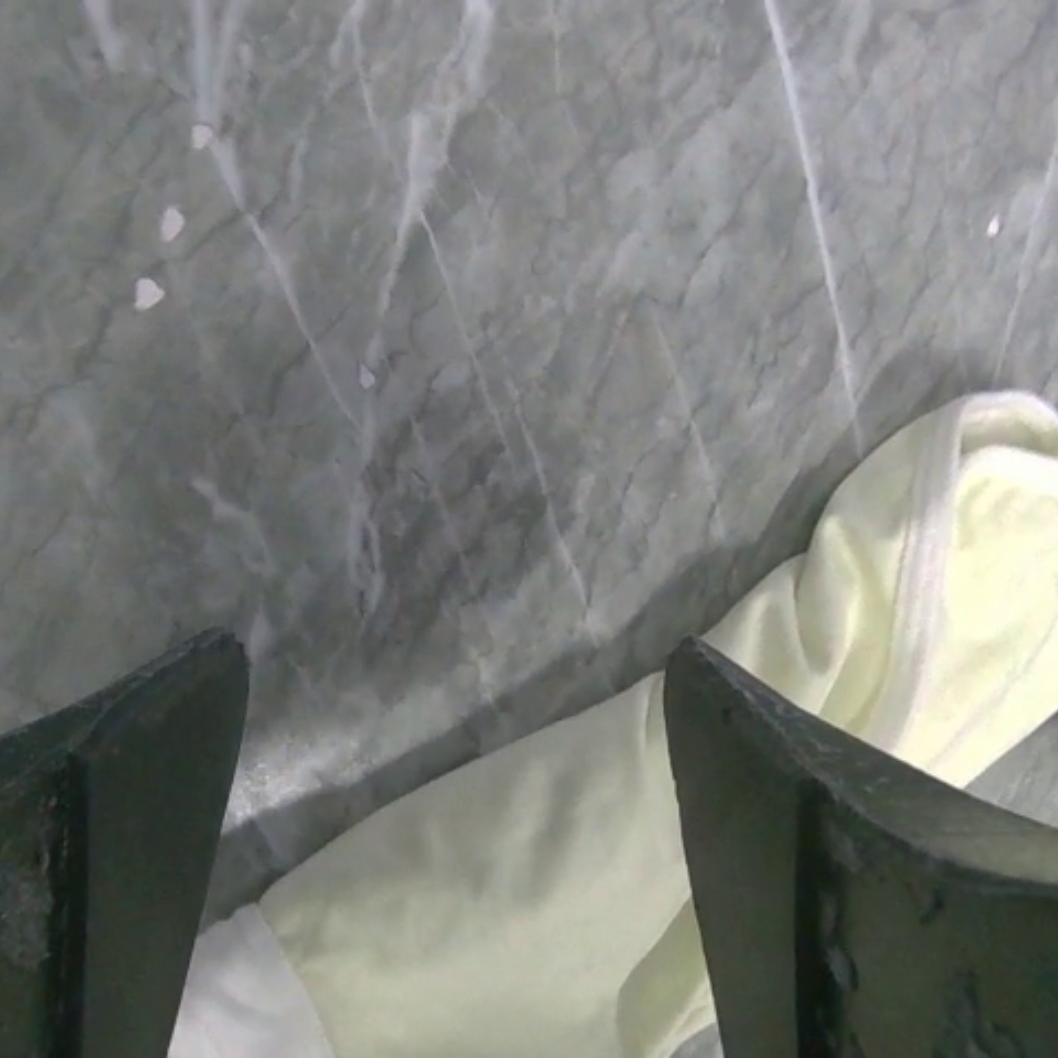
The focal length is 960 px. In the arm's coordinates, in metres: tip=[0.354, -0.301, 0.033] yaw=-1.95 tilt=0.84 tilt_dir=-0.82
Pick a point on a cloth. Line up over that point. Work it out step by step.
Cloth: at (481, 935)
Where the gripper would land: (407, 620)
Gap right in the picture ≈ 0.010 m
Gap up in the picture ≈ -0.056 m
Picture right, in the arm's axes = (cos(yaw), sin(yaw)) = (cos(-1.95), sin(-1.95)) = (-0.370, -0.929)
Picture up, in the arm's axes = (-sin(yaw), cos(yaw)) = (0.929, -0.370)
Move = gap right × picture right + gap up × picture up = 0.010 × (-0.370, -0.929) + (-0.056) × (0.929, -0.370) = (-0.056, 0.011) m
Goal = tip + move = (0.354, -0.301) + (-0.056, 0.011) = (0.298, -0.290) m
Distance to move = √((-0.056)² + 0.011²) = 0.057 m
Lined up before the move (within 0.02 m)? 0.057 ≥ 0.02, so no
